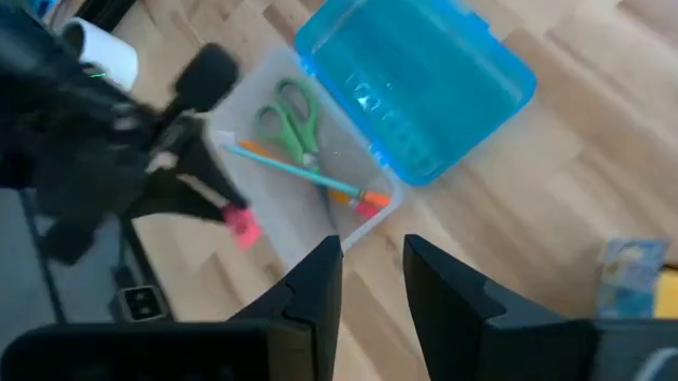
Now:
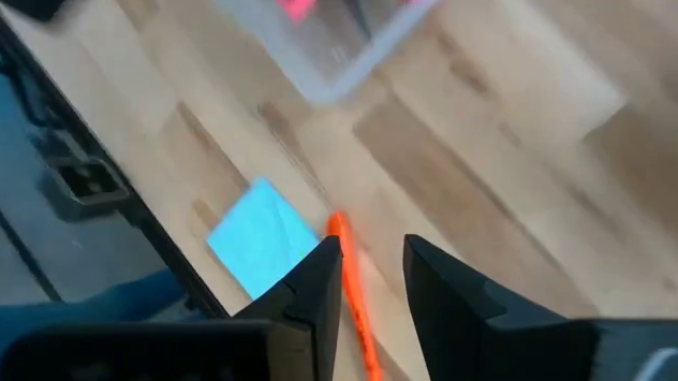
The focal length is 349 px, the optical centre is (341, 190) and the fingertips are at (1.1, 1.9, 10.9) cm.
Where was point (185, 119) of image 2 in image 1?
[215, 266]
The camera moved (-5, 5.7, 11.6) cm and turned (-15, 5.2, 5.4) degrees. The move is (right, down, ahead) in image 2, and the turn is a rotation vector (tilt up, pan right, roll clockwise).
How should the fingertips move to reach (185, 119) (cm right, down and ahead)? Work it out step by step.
Match in image 1: (215, 266)
Lens distortion: small
Corrected for the turn = (215, 266) rotated by (15, -5.2, -5.4) degrees = (185, 188)
Disparity in y = 188 − 119 = 69 px
Pixels from centre = 188 − 190 = -2 px
Depth = (focal length × move down − pixels from centre × move ahead) / disparity = (349 × 5.7 − (-2) × 11.6) / 69 = (1989.3 − (-23.2)) / 69 = 2012.5 / 69 = 29.2 cm
Right of the camera ≈ -13.2 cm
Down from the camera ≈ -6.0 cm
From the fingertips = (right, down, depth) − fingertips = (-13.2, -6.0, 29.2) − (1.1, 1.9, 10.9) = (-14.3, -7.9, 18.3) cm
Would the fingertips close on that exact spot? no
